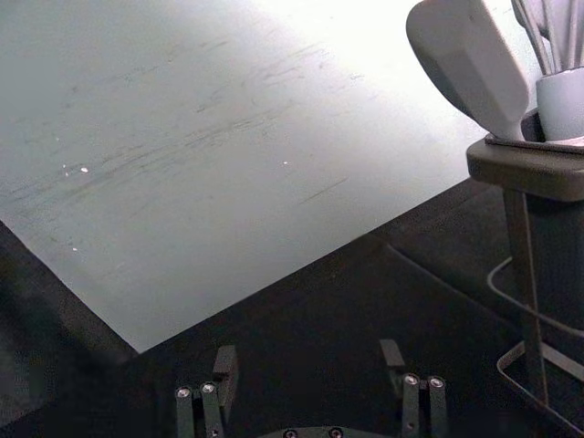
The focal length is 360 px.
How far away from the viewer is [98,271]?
64.4 centimetres

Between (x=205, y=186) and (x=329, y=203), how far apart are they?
0.840 ft

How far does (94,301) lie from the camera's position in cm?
65.8

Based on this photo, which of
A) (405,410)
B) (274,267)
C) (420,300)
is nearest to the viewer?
(405,410)

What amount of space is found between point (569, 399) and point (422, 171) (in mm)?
608

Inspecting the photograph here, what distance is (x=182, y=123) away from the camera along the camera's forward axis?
61.5cm

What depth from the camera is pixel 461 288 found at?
352mm

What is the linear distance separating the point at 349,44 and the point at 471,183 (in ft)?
1.188

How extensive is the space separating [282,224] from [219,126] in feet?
0.746

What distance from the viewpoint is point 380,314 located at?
1.191 feet

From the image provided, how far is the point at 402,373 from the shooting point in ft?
0.464

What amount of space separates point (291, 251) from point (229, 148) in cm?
25.0

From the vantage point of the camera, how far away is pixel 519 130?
0.191 metres

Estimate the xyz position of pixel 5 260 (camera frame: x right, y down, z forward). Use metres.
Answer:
(-0.408, 0.067, 0.505)

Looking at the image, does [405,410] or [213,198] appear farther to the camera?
[213,198]

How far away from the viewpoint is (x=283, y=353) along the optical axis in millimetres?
365

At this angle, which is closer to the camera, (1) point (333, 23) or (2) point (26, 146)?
(2) point (26, 146)

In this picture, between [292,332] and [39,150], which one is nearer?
[292,332]

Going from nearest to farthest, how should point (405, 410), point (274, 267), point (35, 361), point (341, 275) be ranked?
1. point (405, 410)
2. point (341, 275)
3. point (35, 361)
4. point (274, 267)

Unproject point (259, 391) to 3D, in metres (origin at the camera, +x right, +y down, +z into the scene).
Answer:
(-0.032, 0.168, 0.339)

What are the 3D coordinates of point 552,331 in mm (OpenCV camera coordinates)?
(173, 79, 238)

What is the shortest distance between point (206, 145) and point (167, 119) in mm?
78

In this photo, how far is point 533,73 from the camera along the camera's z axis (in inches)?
32.45
